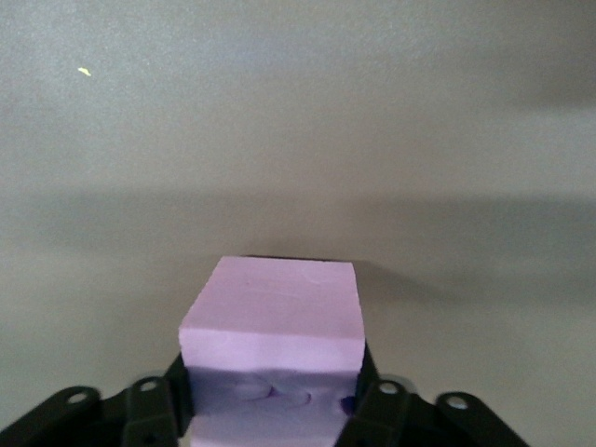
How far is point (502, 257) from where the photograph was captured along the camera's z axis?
17.7 cm

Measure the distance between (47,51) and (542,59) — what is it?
21.8cm

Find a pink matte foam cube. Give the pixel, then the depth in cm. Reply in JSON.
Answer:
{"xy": [269, 322], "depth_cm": 12.4}

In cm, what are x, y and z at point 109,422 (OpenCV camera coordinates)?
(-5.5, 5.6, 10.3)

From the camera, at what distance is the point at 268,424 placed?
0.13 m

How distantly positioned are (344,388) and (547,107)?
149 mm

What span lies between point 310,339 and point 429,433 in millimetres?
43

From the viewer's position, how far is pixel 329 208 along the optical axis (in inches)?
6.85

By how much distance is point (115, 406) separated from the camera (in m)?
0.11

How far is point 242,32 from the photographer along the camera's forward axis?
156 mm

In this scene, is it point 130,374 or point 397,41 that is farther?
point 130,374

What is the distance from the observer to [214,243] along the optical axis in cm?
18.0

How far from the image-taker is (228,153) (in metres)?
0.17

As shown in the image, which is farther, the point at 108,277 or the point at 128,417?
the point at 108,277

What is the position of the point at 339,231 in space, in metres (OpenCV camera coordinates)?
(0.019, 0.002, 0.176)

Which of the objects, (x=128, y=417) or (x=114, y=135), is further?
(x=114, y=135)

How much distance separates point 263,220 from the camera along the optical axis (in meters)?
0.18

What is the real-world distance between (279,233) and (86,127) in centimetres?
10.4
